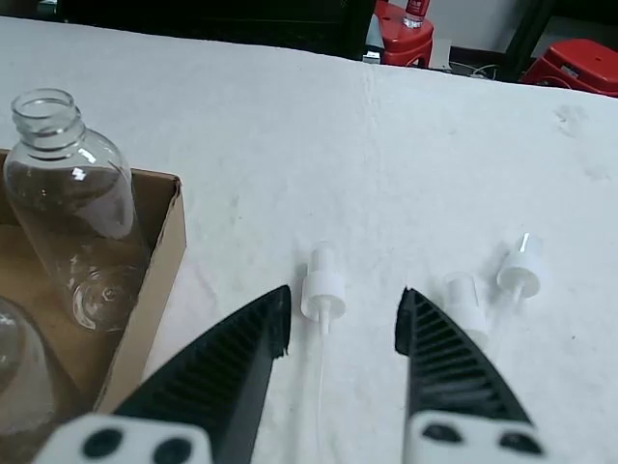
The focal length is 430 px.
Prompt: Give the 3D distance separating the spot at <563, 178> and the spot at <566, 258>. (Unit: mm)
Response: about 102mm

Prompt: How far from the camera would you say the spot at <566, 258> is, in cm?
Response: about 33.2cm

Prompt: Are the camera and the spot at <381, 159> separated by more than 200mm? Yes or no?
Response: yes

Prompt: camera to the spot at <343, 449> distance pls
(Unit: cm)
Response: about 23.2cm

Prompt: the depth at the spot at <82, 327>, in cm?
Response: about 23.9cm

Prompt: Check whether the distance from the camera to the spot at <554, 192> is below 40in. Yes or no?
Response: yes

